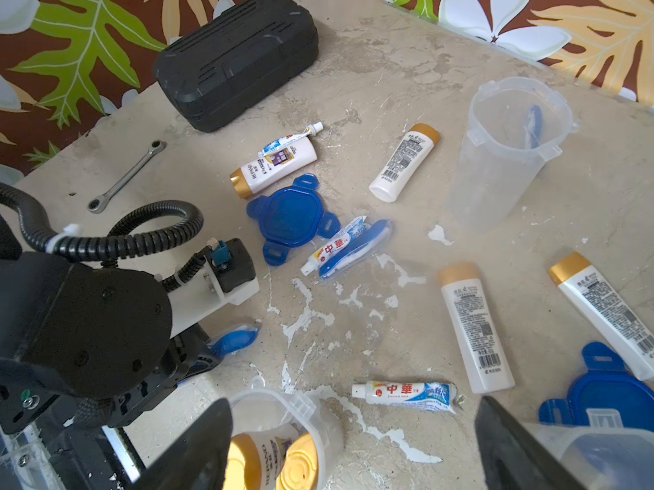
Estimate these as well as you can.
[request] From this vantage point, how far off is point (468, 327)? Reply in plain English.
[reply] Around 11.2 inches.
[request] From the camera's point of view, is point (237, 437) or point (40, 319) farther away? Reply in plain English.
[reply] Point (237, 437).
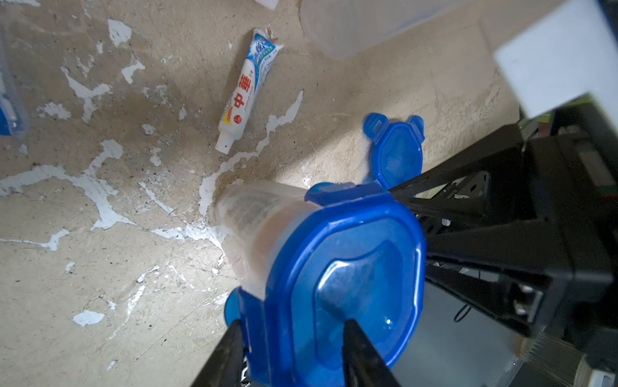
[request] From this vantage point, how far off is point (253, 313)? Reply in plain English.
[reply] Around 3.3 inches.
[request] From the camera's point of view, is point (60, 200) or point (394, 81) farther away? Reply in plain English.
[reply] Point (394, 81).
